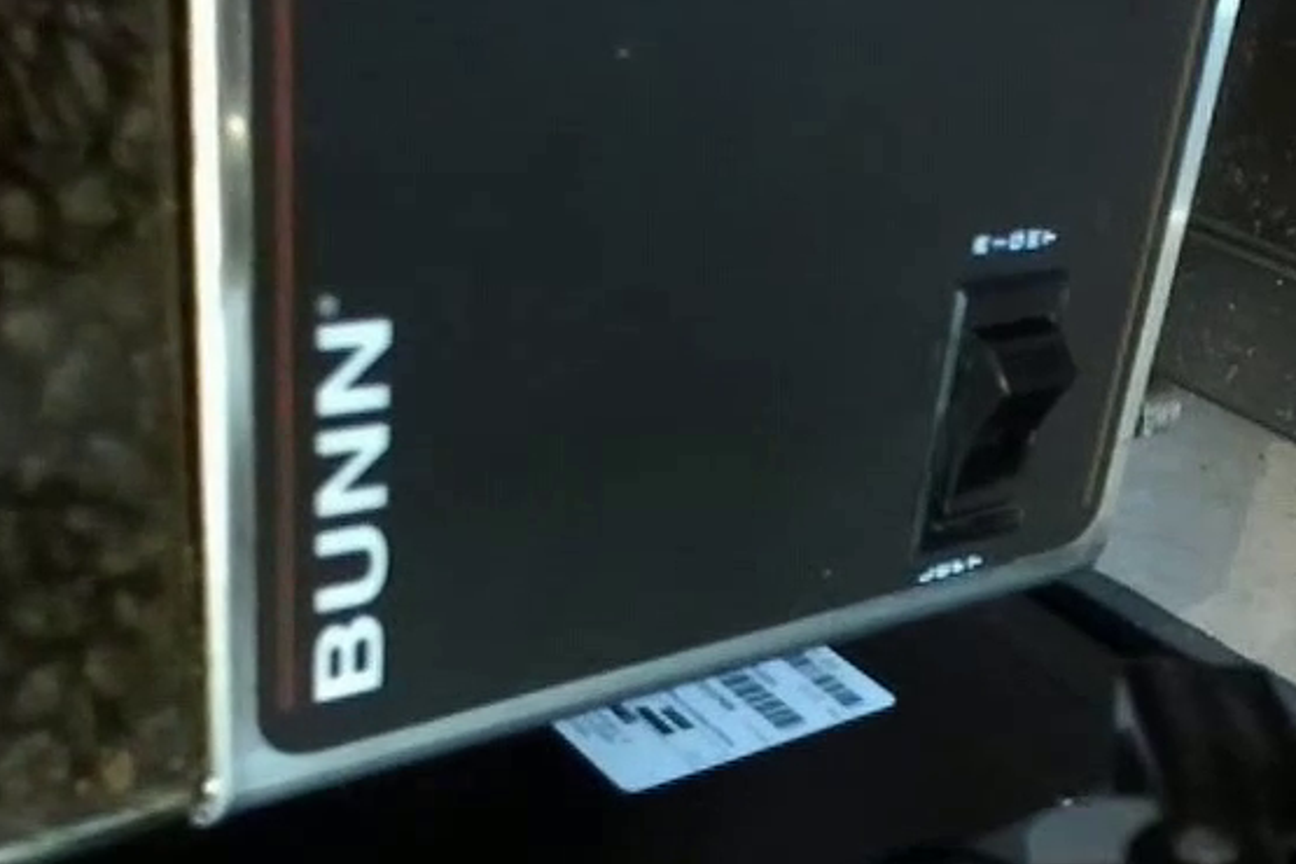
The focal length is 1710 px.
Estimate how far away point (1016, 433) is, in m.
0.257
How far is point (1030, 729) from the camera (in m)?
0.403
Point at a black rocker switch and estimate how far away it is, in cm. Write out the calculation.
Location: (1009, 342)
Edges: (984, 537), (1025, 276)
Apparent size = sqrt((1025 - 984)^2 + (537 - 276)^2) = 264 px
True size: about 4.1 cm
Distance from the camera = focal length * true size / apparent size = 1710 * 4.1 / 264 = 26.6 cm
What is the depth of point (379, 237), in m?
0.177
